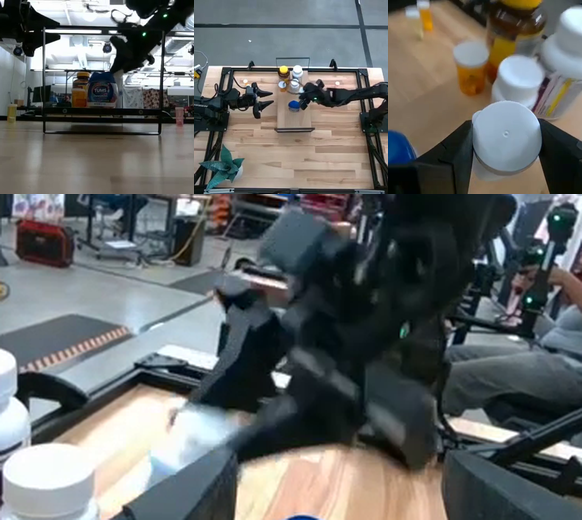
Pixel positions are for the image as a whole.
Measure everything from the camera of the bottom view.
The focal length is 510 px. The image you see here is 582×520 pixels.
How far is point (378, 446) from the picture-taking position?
0.649 m

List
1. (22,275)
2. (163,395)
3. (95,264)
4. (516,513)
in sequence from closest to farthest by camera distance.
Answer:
1. (516,513)
2. (163,395)
3. (22,275)
4. (95,264)

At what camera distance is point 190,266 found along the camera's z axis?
552.2cm

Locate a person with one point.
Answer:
[581, 289]

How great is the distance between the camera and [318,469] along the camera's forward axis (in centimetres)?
56.9

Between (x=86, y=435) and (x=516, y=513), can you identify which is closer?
(x=516, y=513)

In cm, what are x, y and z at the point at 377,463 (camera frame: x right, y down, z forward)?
(10.6, 13.1, 61.0)

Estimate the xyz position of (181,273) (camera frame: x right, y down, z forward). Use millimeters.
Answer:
(-1130, -854, 5296)

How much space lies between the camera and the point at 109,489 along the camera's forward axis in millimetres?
458

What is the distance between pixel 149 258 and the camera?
17.764ft

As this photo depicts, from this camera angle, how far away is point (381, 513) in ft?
1.672

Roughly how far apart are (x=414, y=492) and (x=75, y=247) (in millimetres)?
5350

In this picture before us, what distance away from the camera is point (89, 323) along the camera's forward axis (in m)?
3.397

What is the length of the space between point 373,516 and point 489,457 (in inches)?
8.55

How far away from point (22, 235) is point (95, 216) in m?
0.834

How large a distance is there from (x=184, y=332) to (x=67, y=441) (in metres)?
3.095

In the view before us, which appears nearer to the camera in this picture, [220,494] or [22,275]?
[220,494]

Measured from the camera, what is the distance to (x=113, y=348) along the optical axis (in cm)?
304.4
